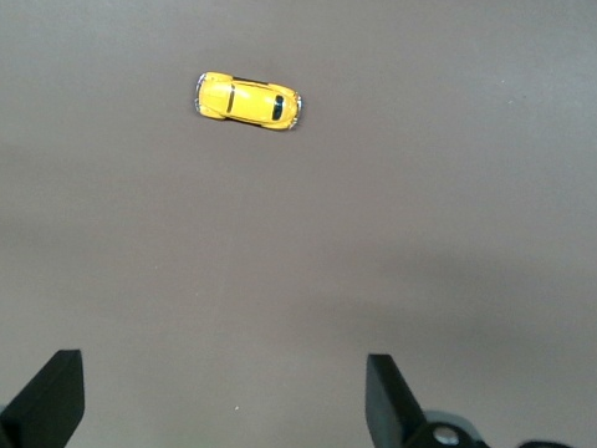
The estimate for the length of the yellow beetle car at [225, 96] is 11.3 cm.
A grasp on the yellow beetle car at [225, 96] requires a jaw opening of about 4.1 cm.
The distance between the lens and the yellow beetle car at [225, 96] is 50.2 cm.
